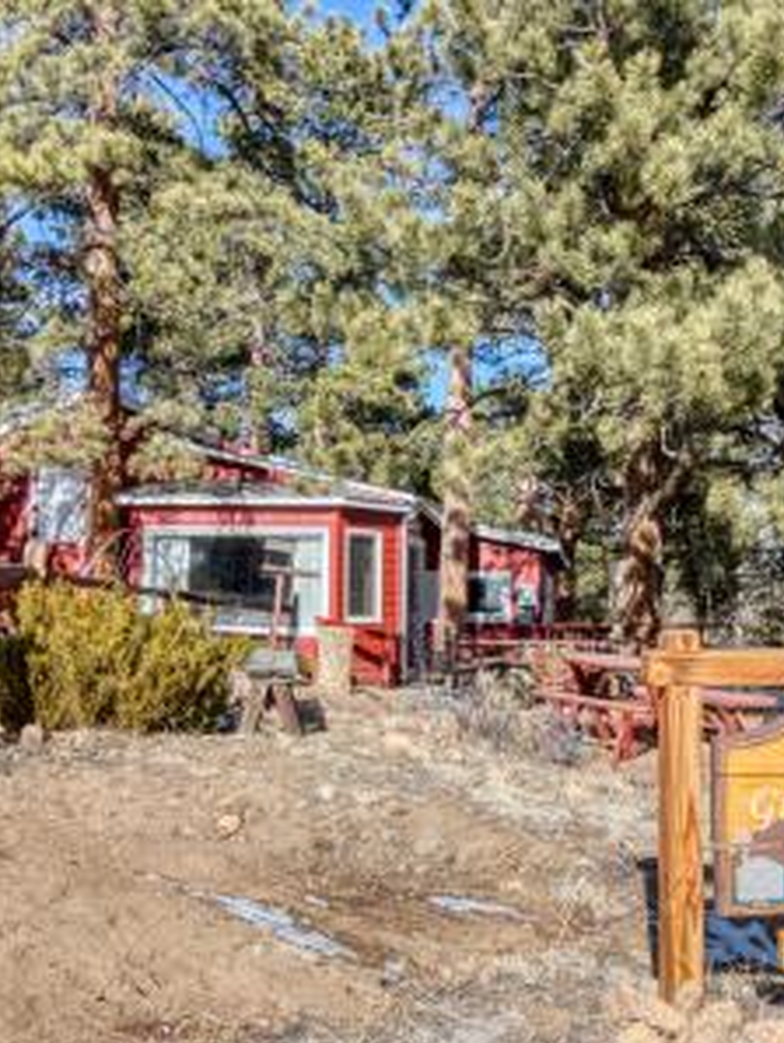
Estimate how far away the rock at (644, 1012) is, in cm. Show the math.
Edges: (609, 997), (688, 1018)
True size ≈ 31.6 cm
Size in pixels = sqrt((688 - 609)^2 + (1018 - 997)^2) = 82 px
Focal length ≈ 1260 px
Distance = focal length * true size / size in pixels = 1260 * 31.6 / 82 = 485.6 cm
